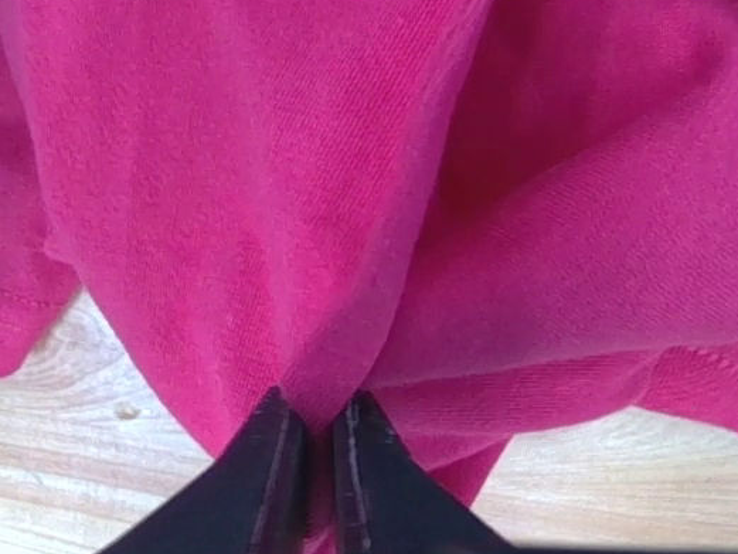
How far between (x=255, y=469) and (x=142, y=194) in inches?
2.61

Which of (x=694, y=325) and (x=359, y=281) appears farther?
(x=694, y=325)

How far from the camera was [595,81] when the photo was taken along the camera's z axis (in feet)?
0.524

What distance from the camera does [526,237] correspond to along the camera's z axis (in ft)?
0.507

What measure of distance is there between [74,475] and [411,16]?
156mm

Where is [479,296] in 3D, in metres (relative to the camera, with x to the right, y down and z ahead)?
(0.018, 0.003, 0.155)

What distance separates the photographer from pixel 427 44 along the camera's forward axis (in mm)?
130

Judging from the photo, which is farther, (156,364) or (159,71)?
(156,364)

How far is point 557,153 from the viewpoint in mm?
163

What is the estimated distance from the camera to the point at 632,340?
0.523ft

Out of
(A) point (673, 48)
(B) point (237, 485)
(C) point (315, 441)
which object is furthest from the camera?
(A) point (673, 48)

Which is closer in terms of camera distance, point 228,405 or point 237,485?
point 237,485

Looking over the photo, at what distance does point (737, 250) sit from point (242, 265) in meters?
0.081

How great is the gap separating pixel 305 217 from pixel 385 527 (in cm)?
6.0

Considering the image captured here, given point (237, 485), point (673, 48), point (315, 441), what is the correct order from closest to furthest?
point (237, 485) → point (315, 441) → point (673, 48)

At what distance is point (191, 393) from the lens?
0.167m

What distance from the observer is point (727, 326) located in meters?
0.161

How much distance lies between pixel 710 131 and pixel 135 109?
0.305ft

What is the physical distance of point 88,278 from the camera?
0.165m

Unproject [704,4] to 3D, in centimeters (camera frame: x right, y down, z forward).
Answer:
(5.4, -4.4, 15.1)

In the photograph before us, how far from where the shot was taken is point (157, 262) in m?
0.158

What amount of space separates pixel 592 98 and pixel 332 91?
52 millimetres

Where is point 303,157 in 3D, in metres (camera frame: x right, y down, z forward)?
(-0.010, -0.017, 0.134)
